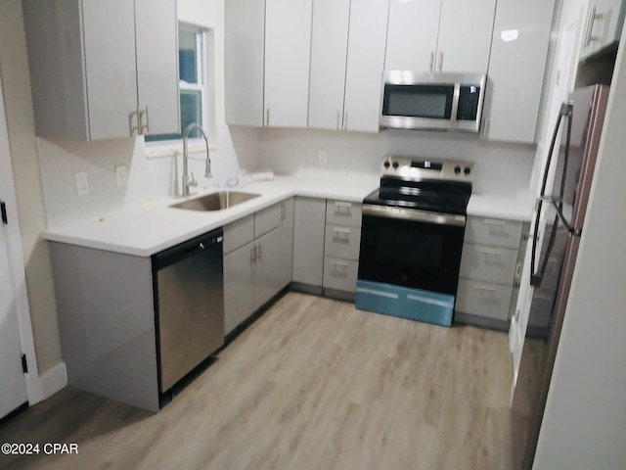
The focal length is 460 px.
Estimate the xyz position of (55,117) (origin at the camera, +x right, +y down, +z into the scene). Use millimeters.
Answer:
(-1205, -546, 2166)

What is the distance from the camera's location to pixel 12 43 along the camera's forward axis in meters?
2.07

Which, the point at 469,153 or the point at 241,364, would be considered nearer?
the point at 241,364

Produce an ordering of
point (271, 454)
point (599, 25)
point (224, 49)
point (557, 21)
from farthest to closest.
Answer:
point (224, 49) → point (557, 21) → point (271, 454) → point (599, 25)

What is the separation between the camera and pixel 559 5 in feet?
9.96

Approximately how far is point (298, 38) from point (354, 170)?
1183 mm

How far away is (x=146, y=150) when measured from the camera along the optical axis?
9.78 ft

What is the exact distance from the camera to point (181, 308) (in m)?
2.44

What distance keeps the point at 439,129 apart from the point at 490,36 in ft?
2.30

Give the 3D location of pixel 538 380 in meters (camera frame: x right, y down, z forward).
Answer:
(0.85, 0.55, 1.75)

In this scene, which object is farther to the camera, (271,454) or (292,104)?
(292,104)

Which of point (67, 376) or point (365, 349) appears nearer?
point (67, 376)

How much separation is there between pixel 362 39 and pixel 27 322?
2.91 m

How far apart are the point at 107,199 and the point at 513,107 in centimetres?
277

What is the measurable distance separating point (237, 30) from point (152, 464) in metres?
3.05

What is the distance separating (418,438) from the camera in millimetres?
2277

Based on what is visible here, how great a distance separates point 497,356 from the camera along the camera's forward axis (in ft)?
10.1

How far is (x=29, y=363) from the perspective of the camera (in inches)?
92.5

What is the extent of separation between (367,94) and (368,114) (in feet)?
0.49

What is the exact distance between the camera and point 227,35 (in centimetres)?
365

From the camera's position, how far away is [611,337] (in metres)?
1.52

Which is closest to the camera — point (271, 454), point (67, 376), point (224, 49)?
point (271, 454)

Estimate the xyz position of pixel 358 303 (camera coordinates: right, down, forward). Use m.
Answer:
(0.36, 0.54, 3.68)
